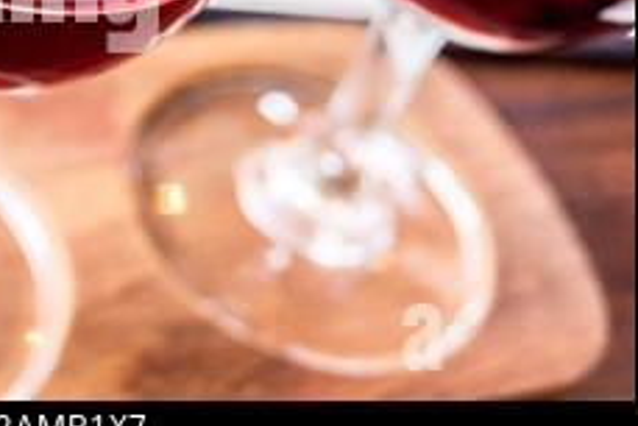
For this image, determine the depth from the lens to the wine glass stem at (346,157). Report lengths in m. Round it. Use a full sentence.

The distance between the lens and the wine glass stem at (346,157) is 0.46 m.

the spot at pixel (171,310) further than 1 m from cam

No

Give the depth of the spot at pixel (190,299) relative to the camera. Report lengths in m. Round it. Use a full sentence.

The image puts the spot at pixel (190,299) at a depth of 0.43 m.

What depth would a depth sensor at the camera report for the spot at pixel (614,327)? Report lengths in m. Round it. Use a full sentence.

The spot at pixel (614,327) has a depth from the camera of 0.45 m.

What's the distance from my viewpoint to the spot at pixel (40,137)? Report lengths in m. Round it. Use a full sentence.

In camera coordinates, the spot at pixel (40,137) has a depth of 0.45 m.

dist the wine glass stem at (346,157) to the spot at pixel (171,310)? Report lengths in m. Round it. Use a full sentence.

Measured point to point, the wine glass stem at (346,157) and the spot at pixel (171,310) are 0.05 m apart.

